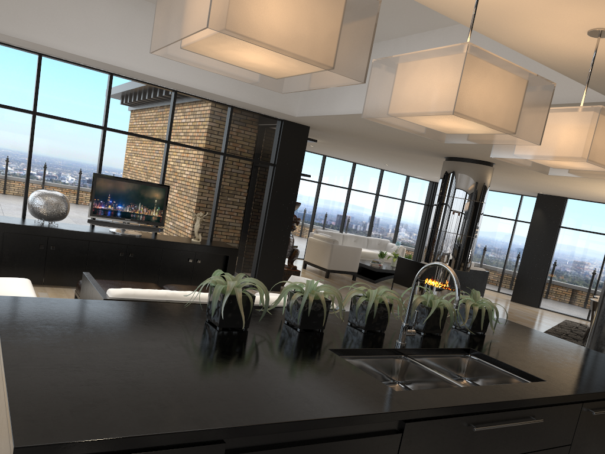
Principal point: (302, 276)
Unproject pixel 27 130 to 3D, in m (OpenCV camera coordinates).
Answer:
(-3.39, -1.81, 6.44)

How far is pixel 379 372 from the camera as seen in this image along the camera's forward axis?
2.32m

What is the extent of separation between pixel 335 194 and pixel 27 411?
1298cm

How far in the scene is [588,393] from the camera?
7.20 ft

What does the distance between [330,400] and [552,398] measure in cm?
101

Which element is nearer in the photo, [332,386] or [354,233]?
[332,386]

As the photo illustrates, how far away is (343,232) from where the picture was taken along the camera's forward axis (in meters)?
14.3

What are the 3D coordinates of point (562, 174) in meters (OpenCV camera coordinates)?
(1.52, -0.60, 3.04)

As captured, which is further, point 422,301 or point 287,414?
point 422,301

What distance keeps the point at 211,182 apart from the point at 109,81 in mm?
1930

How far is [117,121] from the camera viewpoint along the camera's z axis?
695cm

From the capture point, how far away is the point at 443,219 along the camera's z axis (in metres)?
8.90

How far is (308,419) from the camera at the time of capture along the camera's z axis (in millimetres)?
1425

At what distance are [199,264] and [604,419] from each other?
573 cm

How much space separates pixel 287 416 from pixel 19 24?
6018 millimetres

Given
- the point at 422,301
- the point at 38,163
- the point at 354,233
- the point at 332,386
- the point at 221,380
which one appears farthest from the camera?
the point at 354,233

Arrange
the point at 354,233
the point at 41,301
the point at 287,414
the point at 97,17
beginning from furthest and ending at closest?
the point at 354,233 > the point at 97,17 > the point at 41,301 > the point at 287,414

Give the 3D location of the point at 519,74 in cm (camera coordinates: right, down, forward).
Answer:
(84, -79, 202)

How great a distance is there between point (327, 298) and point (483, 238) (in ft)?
44.0

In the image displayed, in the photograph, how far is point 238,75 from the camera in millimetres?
1997

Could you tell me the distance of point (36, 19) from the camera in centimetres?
569

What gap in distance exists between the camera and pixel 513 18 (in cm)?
267

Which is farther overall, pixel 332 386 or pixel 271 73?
pixel 271 73
